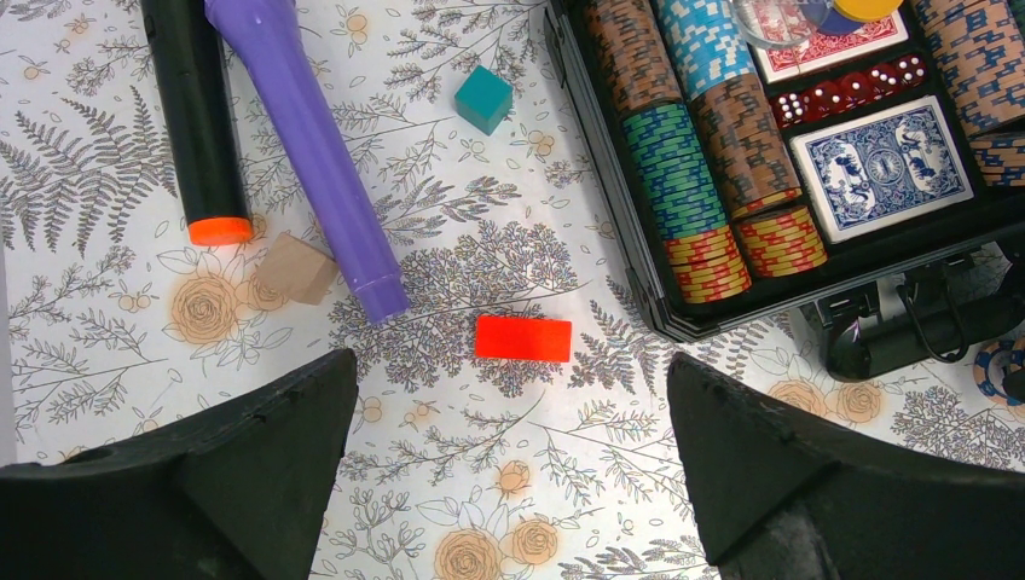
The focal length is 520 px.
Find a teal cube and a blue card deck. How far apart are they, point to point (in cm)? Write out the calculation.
Teal cube: at (485, 91), depth ≈ 30.2 cm
Blue card deck: at (880, 166), depth ≈ 30.0 cm
Gap across the image ≈ 23.5 cm
Depth gap = 30.2 - 30.0 = 0.2 cm
Distance = √(gap across the image² + depth gap²) = √(23.5² + 0.2²) = 23.5 cm
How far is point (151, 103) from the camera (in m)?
0.32
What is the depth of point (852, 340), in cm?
28.6
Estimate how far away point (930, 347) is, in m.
0.29
